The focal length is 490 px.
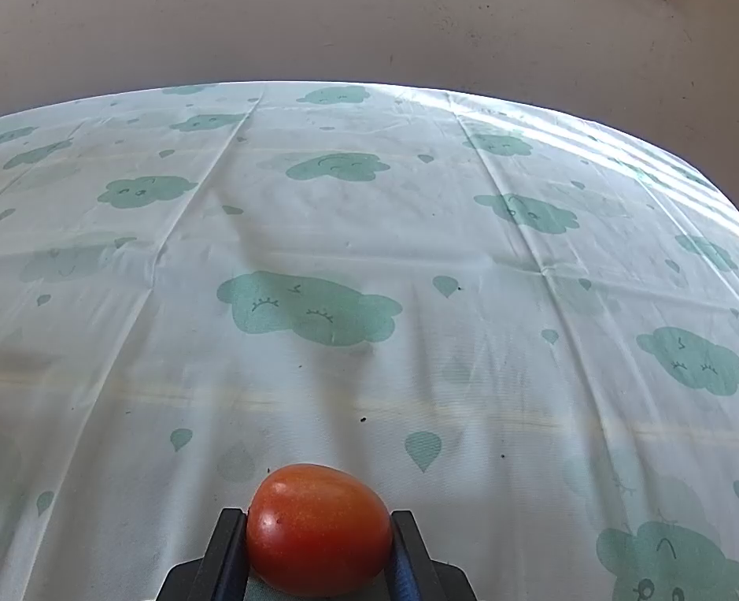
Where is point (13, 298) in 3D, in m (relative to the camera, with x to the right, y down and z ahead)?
(-0.167, -0.009, 0.186)

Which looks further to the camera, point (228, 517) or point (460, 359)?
point (460, 359)

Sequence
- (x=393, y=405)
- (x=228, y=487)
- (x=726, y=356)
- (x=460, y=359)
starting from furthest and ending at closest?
(x=726, y=356) > (x=460, y=359) > (x=393, y=405) > (x=228, y=487)

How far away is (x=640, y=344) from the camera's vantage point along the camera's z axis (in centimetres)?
19.8

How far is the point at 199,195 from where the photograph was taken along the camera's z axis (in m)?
0.26

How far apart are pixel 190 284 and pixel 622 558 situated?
0.636 feet

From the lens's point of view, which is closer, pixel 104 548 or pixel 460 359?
pixel 104 548

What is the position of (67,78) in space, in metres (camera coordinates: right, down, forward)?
(-0.477, -0.402, 0.636)

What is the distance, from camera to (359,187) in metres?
0.28

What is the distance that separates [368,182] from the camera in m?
0.29

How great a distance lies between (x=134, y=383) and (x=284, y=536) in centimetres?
9.1

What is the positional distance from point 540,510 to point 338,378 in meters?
0.08

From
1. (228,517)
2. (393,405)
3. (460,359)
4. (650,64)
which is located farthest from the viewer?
(650,64)

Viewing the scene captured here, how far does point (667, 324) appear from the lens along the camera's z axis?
0.705ft

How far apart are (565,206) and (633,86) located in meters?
0.56

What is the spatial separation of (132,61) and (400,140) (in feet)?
1.79

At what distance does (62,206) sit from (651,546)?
0.34 meters

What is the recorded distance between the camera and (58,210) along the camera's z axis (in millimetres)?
252

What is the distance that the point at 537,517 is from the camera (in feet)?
0.42

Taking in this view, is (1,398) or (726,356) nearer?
(1,398)

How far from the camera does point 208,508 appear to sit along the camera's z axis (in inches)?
4.74

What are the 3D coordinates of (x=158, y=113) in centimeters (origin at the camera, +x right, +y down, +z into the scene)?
(-18.7, -18.4, 40.0)

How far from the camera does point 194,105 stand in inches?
16.36
